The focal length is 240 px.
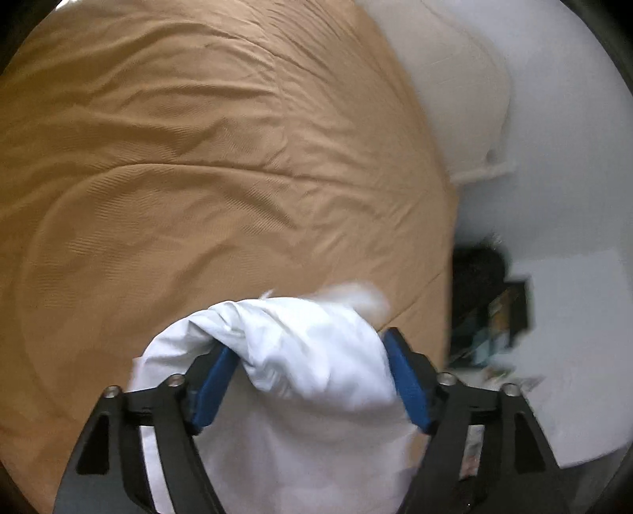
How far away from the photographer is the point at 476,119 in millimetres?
1038

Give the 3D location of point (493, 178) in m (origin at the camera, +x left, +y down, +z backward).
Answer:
(-1.328, -0.621, -1.314)

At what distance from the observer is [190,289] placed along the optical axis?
0.678 ft

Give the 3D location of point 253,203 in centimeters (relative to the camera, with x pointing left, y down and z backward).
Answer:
(6.5, -7.0, -26.9)

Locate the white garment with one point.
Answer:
(301, 348)

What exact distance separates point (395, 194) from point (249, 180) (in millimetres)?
419

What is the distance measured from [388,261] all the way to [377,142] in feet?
0.975

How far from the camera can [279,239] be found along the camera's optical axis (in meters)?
0.292

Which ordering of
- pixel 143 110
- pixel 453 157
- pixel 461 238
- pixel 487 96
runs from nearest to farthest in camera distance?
1. pixel 143 110
2. pixel 487 96
3. pixel 453 157
4. pixel 461 238

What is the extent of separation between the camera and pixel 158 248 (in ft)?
0.613

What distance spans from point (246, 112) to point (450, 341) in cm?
184.6

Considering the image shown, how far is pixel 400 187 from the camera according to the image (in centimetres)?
60.1

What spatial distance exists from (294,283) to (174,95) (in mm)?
270

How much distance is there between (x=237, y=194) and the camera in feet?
0.830

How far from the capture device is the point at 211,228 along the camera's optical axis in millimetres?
229

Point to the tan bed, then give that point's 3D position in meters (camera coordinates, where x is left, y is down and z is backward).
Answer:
(198, 158), at (0.116, -0.109, -0.216)

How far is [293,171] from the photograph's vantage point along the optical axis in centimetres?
31.8

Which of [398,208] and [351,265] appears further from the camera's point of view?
[398,208]

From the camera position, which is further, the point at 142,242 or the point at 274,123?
the point at 274,123
